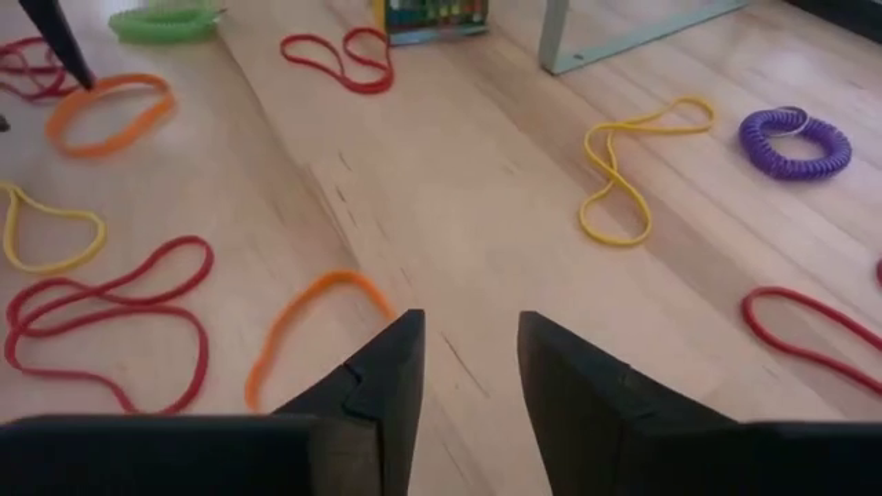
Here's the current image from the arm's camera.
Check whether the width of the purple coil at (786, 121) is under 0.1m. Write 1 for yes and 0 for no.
1
